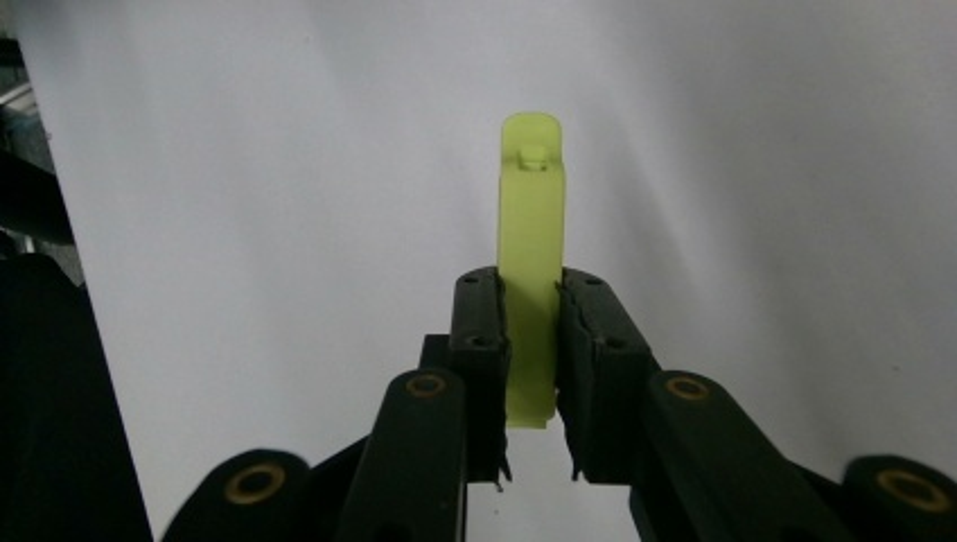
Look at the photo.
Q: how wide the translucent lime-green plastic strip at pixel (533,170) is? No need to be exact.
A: approx. 1 centimeter
